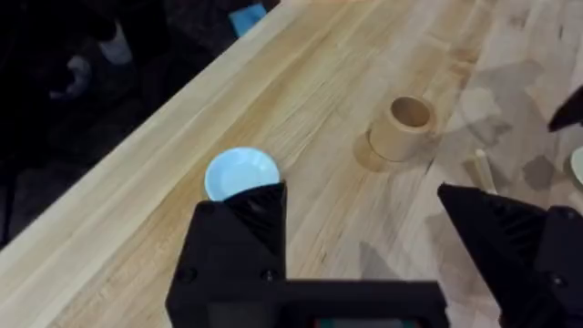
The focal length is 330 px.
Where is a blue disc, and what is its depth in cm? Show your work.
Pixel: (240, 171)
Edge pixels: (204, 181), (273, 160)
Span in pixels = sqrt((273 - 204)^2 + (181 - 160)^2) = 72 px
Actual span ≈ 7.8 cm
Depth = focal length * actual span / span in pixels = 330 * 7.8 / 72 = 35.8 cm
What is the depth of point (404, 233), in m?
0.35
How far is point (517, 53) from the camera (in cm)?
52.6
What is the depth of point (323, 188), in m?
0.37
